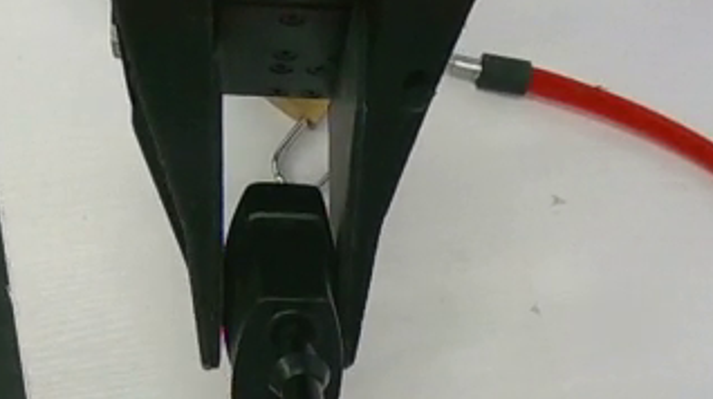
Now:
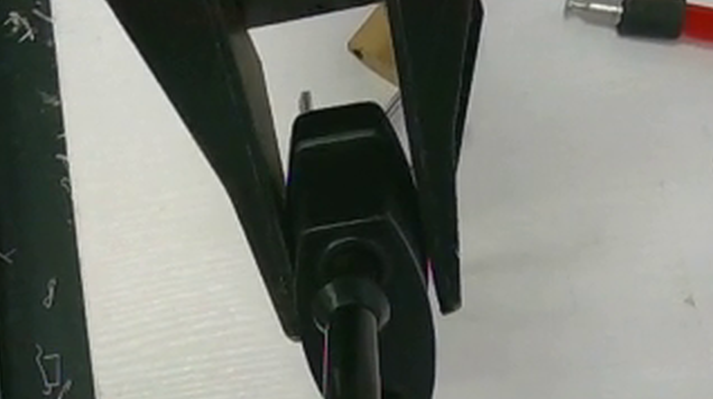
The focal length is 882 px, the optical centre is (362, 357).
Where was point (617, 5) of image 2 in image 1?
[477, 64]
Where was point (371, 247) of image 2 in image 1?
moved
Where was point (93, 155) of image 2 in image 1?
[15, 165]
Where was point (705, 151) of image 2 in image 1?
[544, 188]
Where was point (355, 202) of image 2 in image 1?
moved
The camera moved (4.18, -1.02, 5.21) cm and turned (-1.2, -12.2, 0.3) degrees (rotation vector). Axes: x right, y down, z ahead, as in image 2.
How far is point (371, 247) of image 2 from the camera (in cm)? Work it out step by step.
In image 1: it moved, so can't triangulate
Estimated depth ≈ 16.7 cm
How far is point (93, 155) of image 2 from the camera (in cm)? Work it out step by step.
In image 1: (15, 165)
Lens distortion: small
Corrected for the turn = (15, 165) rotated by (1.2, 12.2, -0.3) degrees = (216, 158)
Shift in x = 216 - 93 = 123 px
Pixels from centre = 216 - 362 = -146 px
Depth = (focal length * move right - pixels from centre * move ahead) / shift = (882 * 4.18 - (-146) * 5.21) / 123 = (3686.76 - (-760.66)) / 123 = 4447.42 / 123 = 36.2 cm
